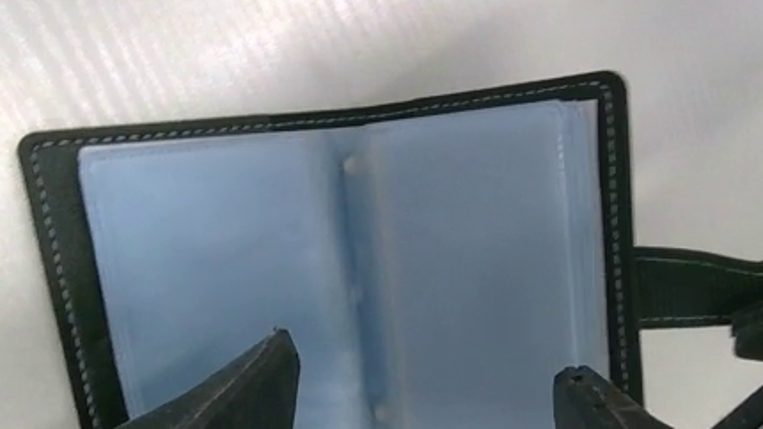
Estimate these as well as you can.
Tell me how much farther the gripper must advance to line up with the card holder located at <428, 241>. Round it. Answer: The card holder located at <428, 241> is 0.05 meters ahead.
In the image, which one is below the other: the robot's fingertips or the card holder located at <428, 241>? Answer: The robot's fingertips appear below the card holder located at <428, 241> in the image.
